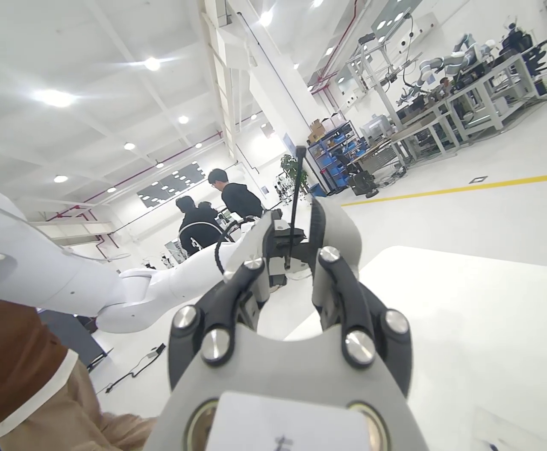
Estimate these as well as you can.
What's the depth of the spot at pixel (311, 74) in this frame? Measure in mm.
Approximately 6368 mm.
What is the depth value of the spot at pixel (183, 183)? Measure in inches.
Approximately 259 in.
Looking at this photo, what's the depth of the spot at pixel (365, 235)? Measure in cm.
Approximately 235 cm.
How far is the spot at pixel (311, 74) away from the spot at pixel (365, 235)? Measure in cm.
Approximately 632 cm.
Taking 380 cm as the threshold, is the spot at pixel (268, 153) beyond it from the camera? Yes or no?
Yes.
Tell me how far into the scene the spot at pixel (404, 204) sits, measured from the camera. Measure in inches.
Approximately 98 in.
